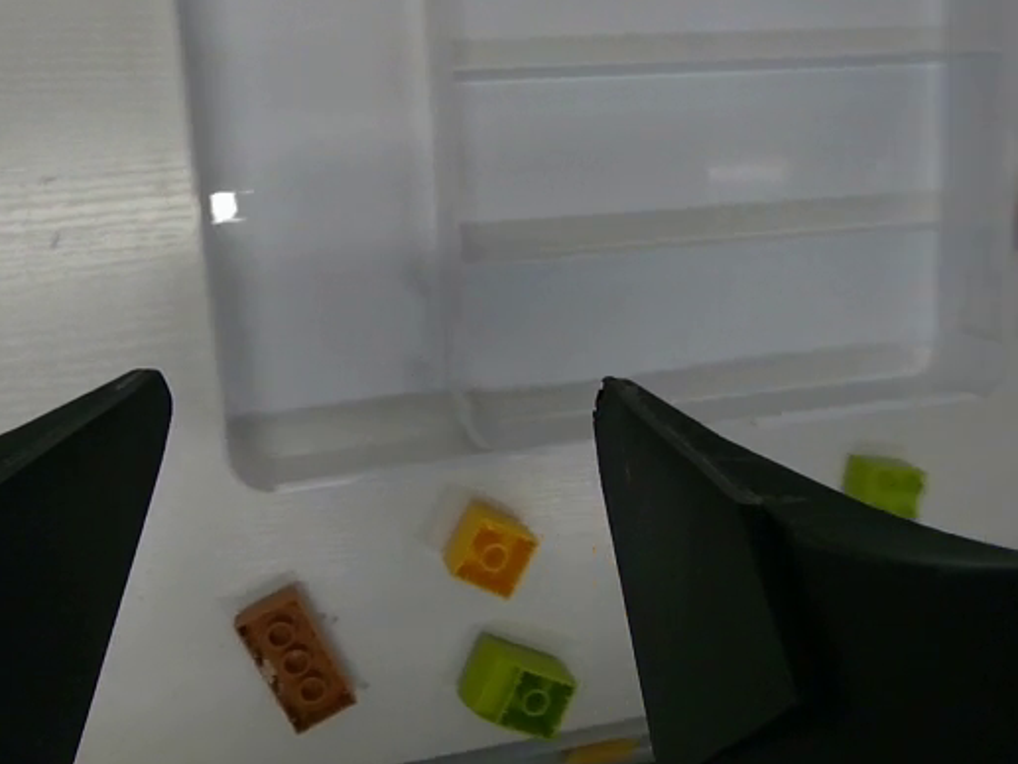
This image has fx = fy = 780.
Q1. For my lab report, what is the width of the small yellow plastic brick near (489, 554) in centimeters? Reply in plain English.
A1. Around 3.6 centimeters across.

